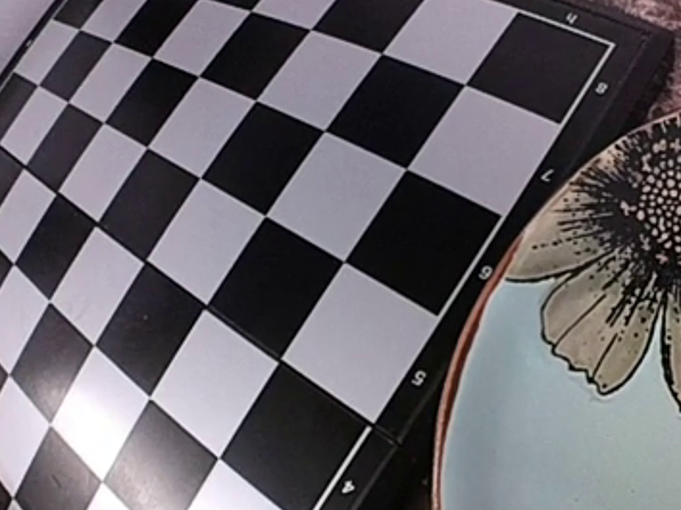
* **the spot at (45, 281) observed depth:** 22.8 centimetres
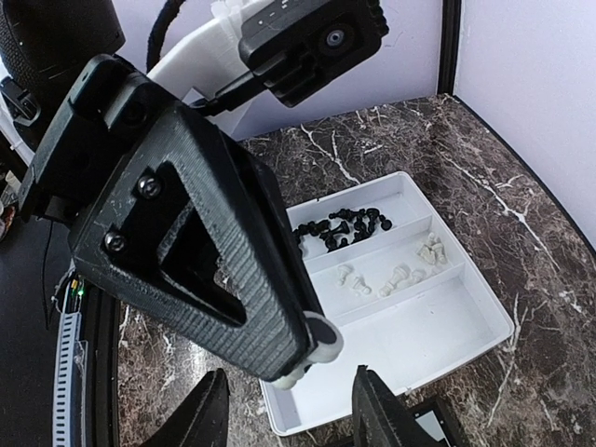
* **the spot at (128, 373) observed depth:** 35.3 centimetres
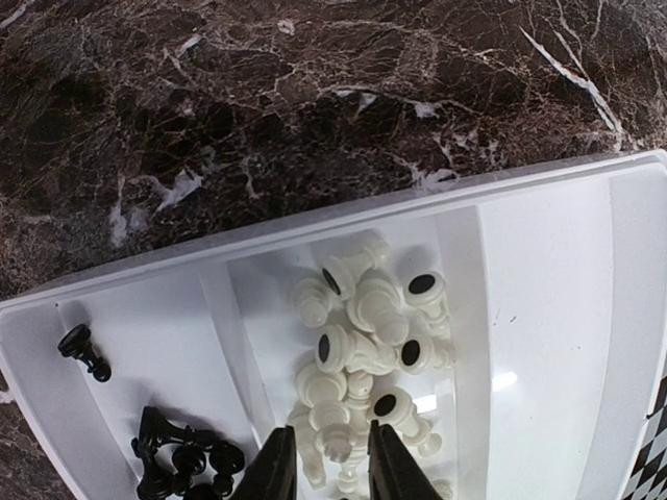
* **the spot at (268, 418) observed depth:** 12.6 centimetres
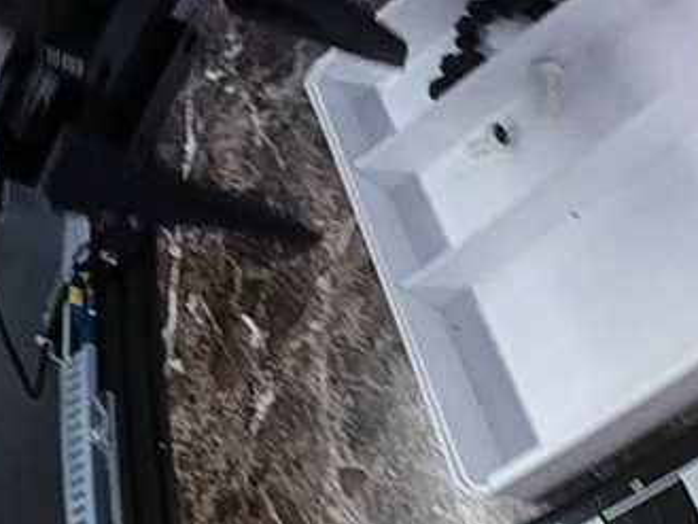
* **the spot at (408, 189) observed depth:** 37.4 centimetres
